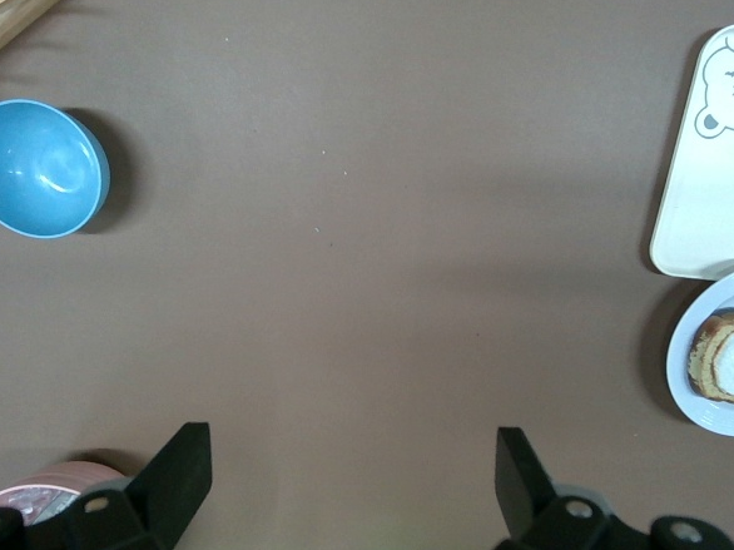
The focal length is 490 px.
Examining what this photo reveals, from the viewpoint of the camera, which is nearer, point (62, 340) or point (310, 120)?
point (310, 120)

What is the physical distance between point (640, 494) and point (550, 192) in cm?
42.9

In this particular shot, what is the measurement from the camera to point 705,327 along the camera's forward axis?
1.754ft

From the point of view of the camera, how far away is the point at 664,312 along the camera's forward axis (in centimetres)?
56.7

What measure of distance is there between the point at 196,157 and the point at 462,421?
17.56 inches

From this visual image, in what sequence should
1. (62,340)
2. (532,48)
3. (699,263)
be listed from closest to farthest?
1. (532,48)
2. (699,263)
3. (62,340)

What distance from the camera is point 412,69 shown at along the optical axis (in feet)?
1.65

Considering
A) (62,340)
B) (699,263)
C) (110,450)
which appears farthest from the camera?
(110,450)

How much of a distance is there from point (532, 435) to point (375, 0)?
540 mm

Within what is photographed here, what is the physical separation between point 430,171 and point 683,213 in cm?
29.3

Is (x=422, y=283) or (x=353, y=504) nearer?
(x=422, y=283)

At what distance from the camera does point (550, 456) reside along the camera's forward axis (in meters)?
0.62

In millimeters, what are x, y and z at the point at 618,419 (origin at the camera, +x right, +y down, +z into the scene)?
(320, 184, 605)

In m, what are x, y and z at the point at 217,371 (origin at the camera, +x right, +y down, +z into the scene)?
(-0.183, 0.118, 0.600)

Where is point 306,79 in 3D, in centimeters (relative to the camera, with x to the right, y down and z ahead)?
(-6.4, -20.6, 51.0)

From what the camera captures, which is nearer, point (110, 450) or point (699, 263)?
point (699, 263)

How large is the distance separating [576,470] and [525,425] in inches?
3.92

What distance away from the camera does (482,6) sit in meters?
0.49

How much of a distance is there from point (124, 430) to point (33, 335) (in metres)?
0.16

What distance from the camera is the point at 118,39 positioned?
50.5cm

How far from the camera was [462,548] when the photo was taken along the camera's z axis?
0.66 m

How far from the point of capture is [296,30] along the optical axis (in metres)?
0.50

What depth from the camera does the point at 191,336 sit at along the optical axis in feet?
1.93
